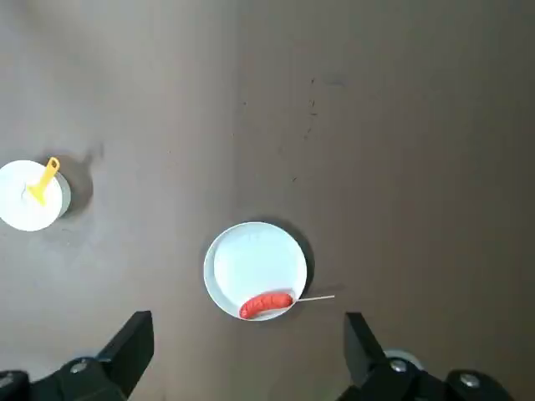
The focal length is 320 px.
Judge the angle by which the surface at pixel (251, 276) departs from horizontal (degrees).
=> 0°
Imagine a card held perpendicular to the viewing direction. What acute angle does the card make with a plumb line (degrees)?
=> 83°
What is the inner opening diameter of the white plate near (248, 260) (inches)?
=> 6.7 inches
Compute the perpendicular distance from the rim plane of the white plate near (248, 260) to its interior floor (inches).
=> 0.5 inches
